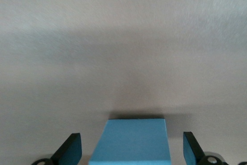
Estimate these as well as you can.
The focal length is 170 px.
finger-to-light blue block at [132, 152] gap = 3.8 cm
